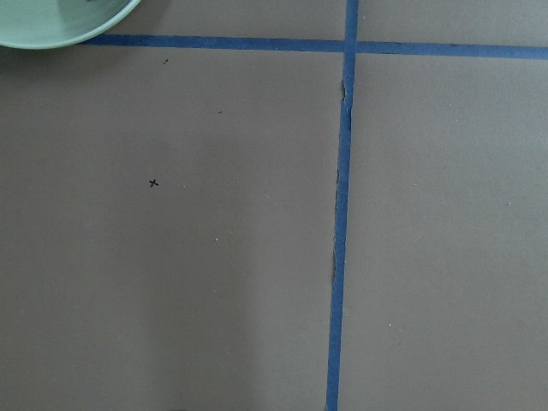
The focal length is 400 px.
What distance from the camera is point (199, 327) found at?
0.35 meters

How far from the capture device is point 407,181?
343 millimetres

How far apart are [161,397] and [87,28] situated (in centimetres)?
32.4

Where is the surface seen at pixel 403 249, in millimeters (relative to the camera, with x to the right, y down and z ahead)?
(112, 40, 345)

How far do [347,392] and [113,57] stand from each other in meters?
0.36

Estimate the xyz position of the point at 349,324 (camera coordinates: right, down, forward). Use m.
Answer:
(0.066, 0.106, 0.348)

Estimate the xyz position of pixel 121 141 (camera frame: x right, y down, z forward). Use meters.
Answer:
(-0.135, -0.055, 0.348)

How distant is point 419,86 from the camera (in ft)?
1.11

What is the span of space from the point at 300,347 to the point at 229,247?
10.8 cm

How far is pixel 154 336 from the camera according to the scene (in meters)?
0.35

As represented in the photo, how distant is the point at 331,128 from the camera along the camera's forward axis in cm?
34.3

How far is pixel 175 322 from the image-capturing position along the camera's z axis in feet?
1.16

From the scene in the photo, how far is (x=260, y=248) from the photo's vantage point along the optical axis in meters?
0.35

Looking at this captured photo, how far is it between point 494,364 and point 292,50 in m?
0.33

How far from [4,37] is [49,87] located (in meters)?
0.05

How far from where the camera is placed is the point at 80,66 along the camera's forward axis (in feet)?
1.14

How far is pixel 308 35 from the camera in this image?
1.118 ft

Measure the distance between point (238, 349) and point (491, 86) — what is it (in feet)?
1.04
